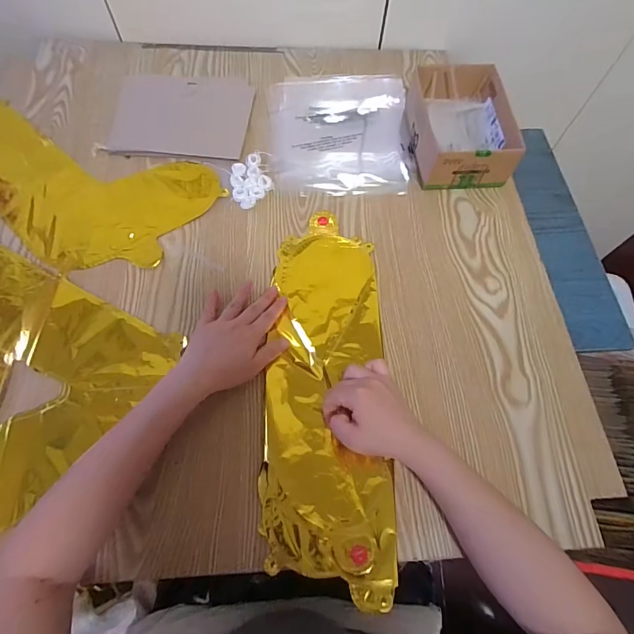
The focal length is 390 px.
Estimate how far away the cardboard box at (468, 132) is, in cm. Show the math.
Edge pixels: (464, 64), (464, 188)
True size ≈ 18.2 cm
Size in the image = 188 − 64 = 124 px
Depth = focal length × true size / size in the image = 390 × 18.2 / 124 = 57.2 cm
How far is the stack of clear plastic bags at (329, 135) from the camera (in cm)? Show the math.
Edge pixels: (270, 135), (400, 135)
True size ≈ 20.5 cm
Size in the image = 400 − 270 = 130 px
Depth = focal length × true size / size in the image = 390 × 20.5 / 130 = 61.5 cm
